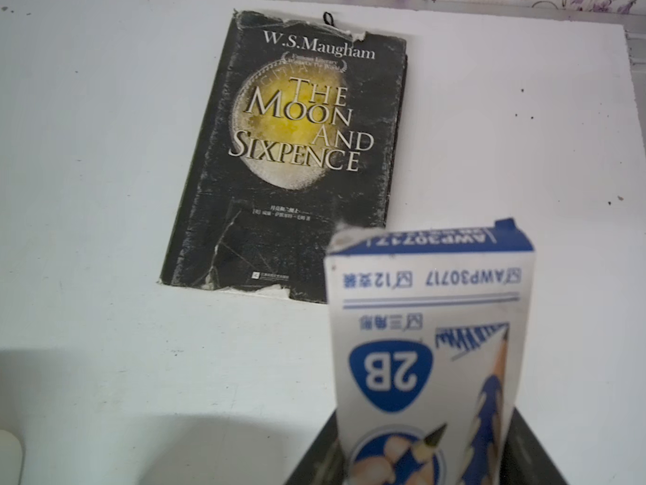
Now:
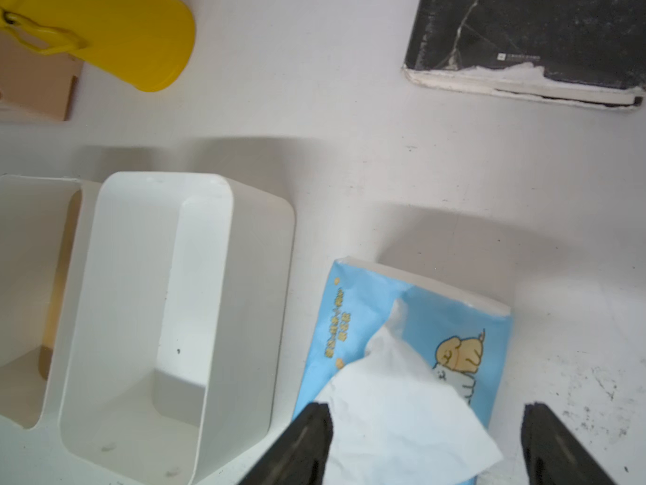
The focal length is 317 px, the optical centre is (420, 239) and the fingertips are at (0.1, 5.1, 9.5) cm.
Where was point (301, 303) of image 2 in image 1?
out of view
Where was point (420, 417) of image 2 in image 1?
out of view
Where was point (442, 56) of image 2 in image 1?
[199, 273]
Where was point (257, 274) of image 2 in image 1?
out of view
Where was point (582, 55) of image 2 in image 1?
[321, 277]
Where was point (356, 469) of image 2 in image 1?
out of view
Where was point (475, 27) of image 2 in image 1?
[232, 245]
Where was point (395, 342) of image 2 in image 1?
out of view
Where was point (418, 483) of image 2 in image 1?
out of view
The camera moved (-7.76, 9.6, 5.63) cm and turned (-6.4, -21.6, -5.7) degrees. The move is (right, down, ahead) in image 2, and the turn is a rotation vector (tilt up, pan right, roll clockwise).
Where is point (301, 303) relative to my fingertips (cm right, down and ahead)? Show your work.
In image 1: out of view, so can't triangulate
Depth by eye ≈ 23.9 cm
Right of the camera ≈ -9.0 cm
Down from the camera ≈ 4.5 cm
From the fingertips = (right, down, depth) − fingertips = (-9.0, 4.5, 23.9) − (0.1, 5.1, 9.5) = (-9.1, -0.6, 14.4) cm
Would closing now pinch that exact spot? no
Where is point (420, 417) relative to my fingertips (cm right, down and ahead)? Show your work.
In image 1: out of view, so can't triangulate
Depth by eye ≈ 14.1 cm
Right of the camera ≈ 0.0 cm
Down from the camera ≈ 7.4 cm
From the fingertips = (right, down, depth) − fingertips = (0.0, 7.4, 14.1) − (0.1, 5.1, 9.5) = (-0.1, 2.3, 4.6) cm
Would closing now pinch that exact spot? no
